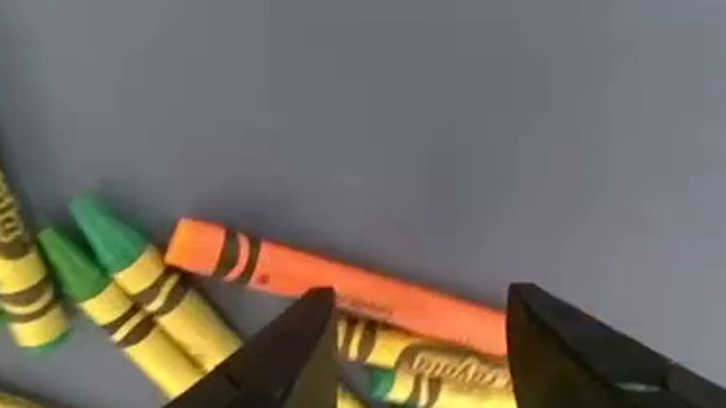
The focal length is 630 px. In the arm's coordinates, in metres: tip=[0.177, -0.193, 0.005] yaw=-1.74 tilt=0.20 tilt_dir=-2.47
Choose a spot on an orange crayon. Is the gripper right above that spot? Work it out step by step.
Orange crayon: at (323, 271)
Going straight down, the gripper lands at: (413, 289)
Offset right in the image ≈ -0.016 m
Offset up in the image ≈ 0.006 m
Image right, in the arm's axes = (cos(yaw), sin(yaw)) = (cos(-1.74), sin(-1.74)) = (-0.168, -0.986)
Image up, in the arm's axes = (-sin(yaw), cos(yaw)) = (0.986, -0.168)
Move = offset right · image right + offset up · image up = -0.016 · (-0.168, -0.986) + 0.006 · (0.986, -0.168) = (0.009, 0.015) m
New position = tip + move = (0.177, -0.193) + (0.009, 0.015) = (0.186, -0.178) m
Distance to move = √(0.009² + 0.015²) = 0.017 m
Lined up (within 0.02 m)? 0.017 < 0.02, so yes
